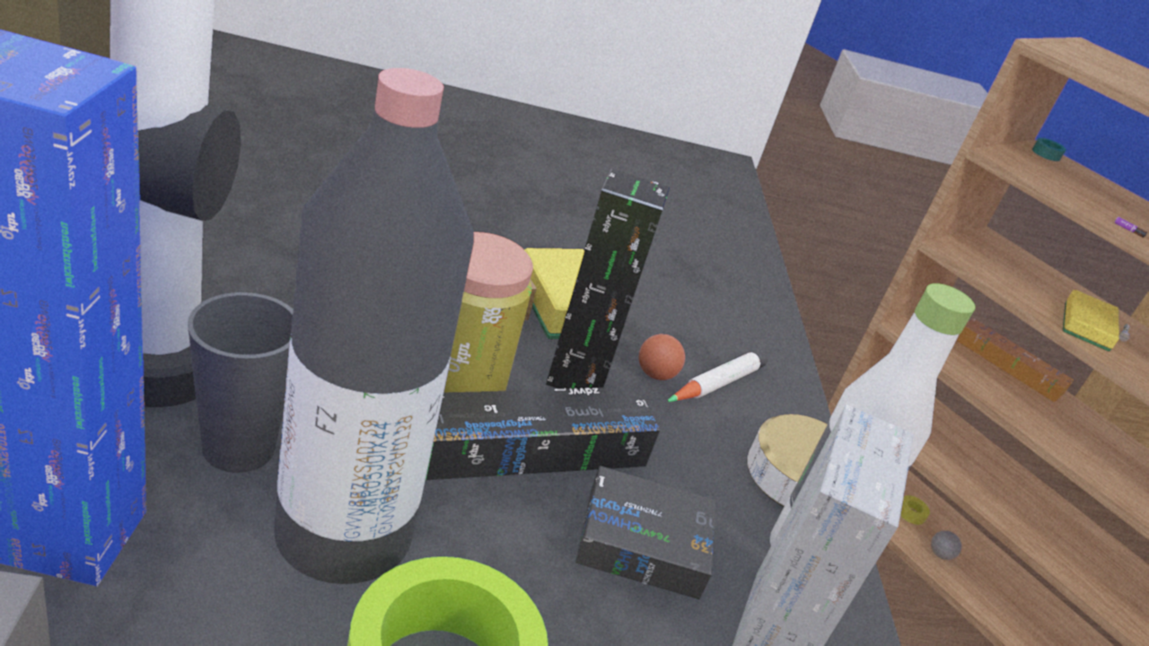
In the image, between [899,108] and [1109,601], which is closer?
[1109,601]

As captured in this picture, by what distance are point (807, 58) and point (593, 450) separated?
3.901m

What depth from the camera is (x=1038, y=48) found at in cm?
142.4

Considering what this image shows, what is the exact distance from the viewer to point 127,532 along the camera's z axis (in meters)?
0.573

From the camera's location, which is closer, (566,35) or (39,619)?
(39,619)

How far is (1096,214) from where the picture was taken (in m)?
1.423

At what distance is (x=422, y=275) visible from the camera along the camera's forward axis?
18.37 inches

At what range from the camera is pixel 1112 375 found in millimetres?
1421

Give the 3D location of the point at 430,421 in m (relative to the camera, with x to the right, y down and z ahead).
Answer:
(-0.082, 0.056, 0.546)

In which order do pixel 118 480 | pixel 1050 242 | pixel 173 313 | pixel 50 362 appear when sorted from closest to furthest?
pixel 50 362 → pixel 118 480 → pixel 173 313 → pixel 1050 242

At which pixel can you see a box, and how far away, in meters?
(607, 280), 0.728 meters

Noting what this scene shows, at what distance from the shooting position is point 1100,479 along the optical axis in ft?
4.902

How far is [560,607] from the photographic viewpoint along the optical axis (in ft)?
2.014

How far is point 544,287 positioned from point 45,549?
1.456 ft

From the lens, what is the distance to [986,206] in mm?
1699

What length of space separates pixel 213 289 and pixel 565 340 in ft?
0.967

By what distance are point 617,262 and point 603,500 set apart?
0.581ft

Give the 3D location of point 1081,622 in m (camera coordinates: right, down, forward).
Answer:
(0.918, 0.542, 1.738)
